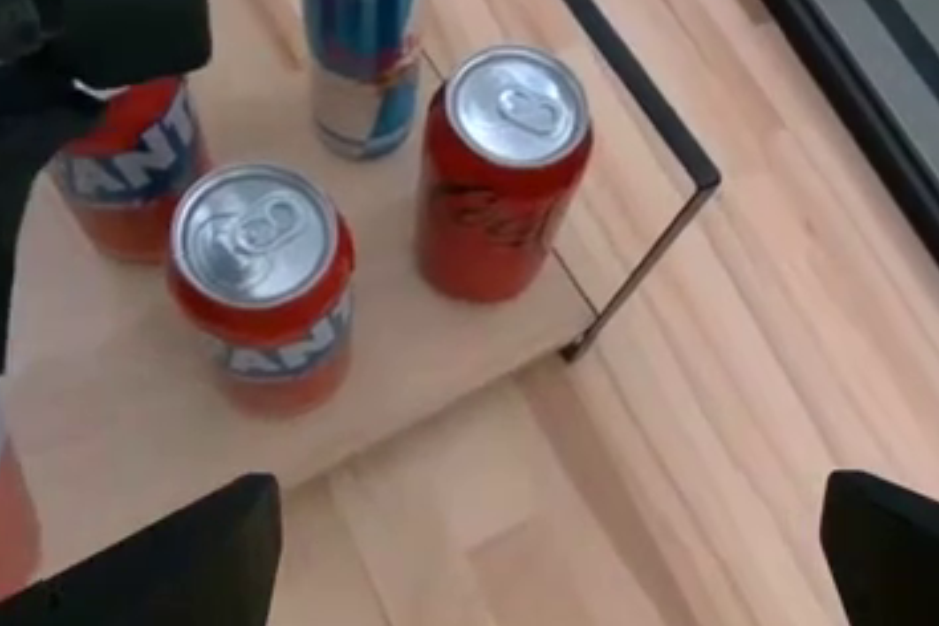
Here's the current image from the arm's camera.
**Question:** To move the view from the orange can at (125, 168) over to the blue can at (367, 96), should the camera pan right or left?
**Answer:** right

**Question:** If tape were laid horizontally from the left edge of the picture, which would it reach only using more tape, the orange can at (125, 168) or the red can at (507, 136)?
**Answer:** the red can

